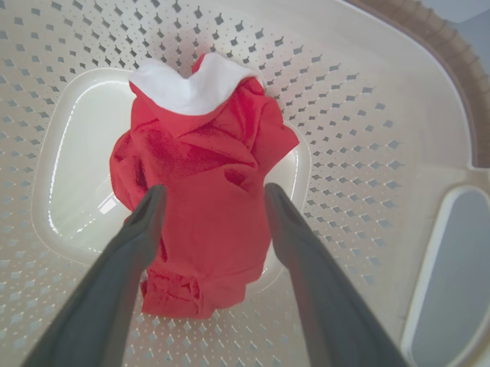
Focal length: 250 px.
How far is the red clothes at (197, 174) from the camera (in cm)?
19.5
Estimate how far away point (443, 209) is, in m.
0.132
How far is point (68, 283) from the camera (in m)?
0.203
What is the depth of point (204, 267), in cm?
18.8
